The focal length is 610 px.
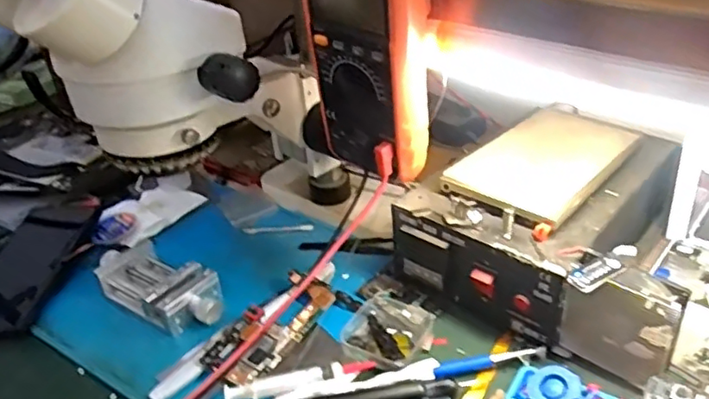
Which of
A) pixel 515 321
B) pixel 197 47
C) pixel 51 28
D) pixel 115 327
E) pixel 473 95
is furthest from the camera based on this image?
pixel 473 95

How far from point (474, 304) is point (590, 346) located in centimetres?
10.0

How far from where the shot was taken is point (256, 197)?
70.9cm

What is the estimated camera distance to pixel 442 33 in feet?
1.39

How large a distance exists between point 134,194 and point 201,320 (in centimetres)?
24.3

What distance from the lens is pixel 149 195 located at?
0.74 m

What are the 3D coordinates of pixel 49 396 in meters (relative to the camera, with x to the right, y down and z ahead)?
(-0.235, 0.153, 0.517)

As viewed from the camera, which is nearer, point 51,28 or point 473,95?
point 51,28

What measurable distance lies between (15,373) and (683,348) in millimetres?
545

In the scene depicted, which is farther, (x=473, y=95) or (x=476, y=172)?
(x=473, y=95)

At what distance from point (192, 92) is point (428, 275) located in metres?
0.24

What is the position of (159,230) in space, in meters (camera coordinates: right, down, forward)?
(-0.203, 0.032, 0.678)

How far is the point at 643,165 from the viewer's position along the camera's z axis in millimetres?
546

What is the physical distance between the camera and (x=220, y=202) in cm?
71.8

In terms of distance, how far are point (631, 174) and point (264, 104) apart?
1.098ft

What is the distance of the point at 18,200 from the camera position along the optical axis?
0.73m

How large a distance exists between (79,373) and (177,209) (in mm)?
229

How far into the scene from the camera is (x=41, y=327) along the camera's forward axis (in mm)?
569

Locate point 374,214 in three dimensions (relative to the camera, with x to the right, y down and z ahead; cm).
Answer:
(2.1, 1.5, 62.5)

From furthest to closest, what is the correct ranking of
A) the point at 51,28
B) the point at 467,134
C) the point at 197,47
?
the point at 467,134 > the point at 197,47 > the point at 51,28

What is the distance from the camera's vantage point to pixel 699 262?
55.6 cm

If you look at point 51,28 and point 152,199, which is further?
point 152,199

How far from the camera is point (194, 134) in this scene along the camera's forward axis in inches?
18.92
